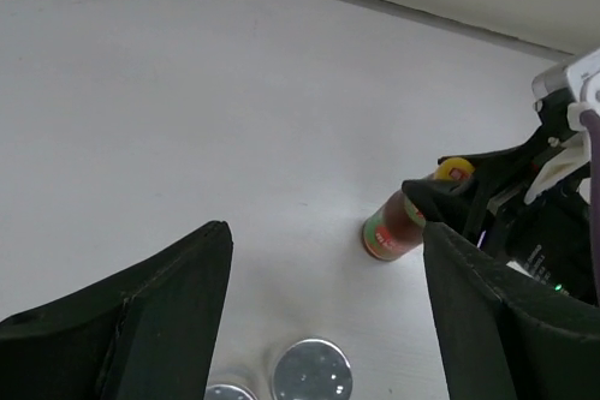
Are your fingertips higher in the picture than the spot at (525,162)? no
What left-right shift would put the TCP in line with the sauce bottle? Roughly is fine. right: 50 millimetres
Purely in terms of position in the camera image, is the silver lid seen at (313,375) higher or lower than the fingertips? lower
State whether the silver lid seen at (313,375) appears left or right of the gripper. left
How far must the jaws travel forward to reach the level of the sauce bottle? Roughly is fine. 148 millimetres
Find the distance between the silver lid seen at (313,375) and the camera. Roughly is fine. 324 millimetres
